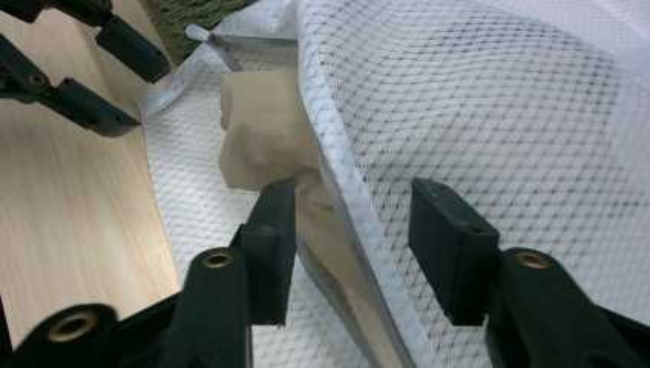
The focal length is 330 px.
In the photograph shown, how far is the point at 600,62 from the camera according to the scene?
17.6 centimetres

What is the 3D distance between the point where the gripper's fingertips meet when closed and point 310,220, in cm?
6.7

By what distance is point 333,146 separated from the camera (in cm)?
11.8

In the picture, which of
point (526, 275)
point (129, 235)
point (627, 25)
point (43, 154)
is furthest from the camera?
point (627, 25)

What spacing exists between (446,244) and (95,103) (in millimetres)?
184

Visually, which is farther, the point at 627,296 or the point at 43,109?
the point at 43,109

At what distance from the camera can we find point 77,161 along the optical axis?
9.26 inches

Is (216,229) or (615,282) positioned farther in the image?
(216,229)

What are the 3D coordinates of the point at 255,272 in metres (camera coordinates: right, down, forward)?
(-0.015, 0.020, 0.074)

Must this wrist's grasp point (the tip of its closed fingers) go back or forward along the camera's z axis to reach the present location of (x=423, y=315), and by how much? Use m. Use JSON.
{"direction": "forward", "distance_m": 0.023}

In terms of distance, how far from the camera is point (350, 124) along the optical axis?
14.4cm

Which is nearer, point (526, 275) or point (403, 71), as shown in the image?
point (526, 275)

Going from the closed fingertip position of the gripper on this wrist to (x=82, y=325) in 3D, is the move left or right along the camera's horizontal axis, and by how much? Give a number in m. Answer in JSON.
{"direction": "left", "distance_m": 0.050}

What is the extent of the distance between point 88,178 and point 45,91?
0.088 m

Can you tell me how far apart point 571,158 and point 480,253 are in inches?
4.99

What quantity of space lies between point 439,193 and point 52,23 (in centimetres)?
36.3

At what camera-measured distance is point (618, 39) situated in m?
0.284

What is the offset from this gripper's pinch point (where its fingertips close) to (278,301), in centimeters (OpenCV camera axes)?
(-1.9, 2.0, -3.7)

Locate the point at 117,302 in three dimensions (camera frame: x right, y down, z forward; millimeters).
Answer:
(-123, 71, 196)

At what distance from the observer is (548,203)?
6.17 inches

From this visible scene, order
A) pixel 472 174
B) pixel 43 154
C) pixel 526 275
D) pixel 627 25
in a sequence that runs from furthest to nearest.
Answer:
pixel 627 25 > pixel 43 154 > pixel 472 174 > pixel 526 275

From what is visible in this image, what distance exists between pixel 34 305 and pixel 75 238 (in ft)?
0.139

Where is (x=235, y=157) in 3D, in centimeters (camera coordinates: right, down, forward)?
(-4.6, -1.4, 17.2)

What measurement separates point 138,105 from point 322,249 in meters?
0.186

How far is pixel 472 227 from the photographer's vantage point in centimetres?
7.4

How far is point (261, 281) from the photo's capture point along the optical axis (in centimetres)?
7.5

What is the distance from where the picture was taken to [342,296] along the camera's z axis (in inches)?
7.74
